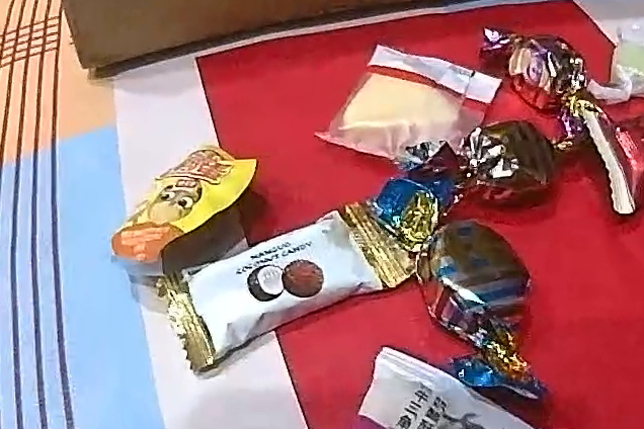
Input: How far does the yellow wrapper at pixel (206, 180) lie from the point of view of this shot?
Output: 0.143 m
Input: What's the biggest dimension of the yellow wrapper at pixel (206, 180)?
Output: 0.037 m
